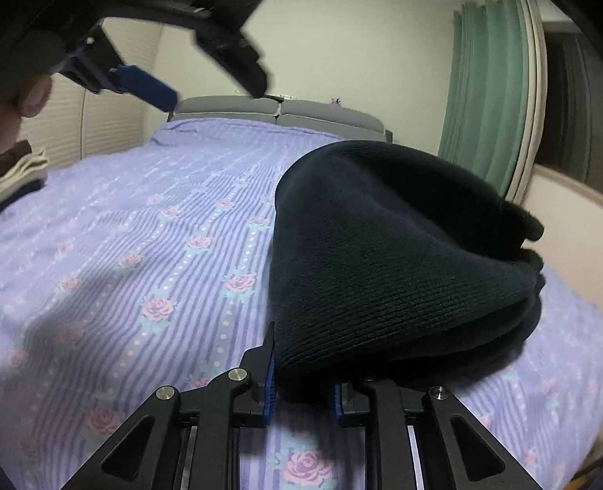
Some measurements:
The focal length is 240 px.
How far do you reckon the grey headboard at 275,111 is from the surface at 433,254? A rough figure will do. Say it as you would aloud.
eighty-one inches
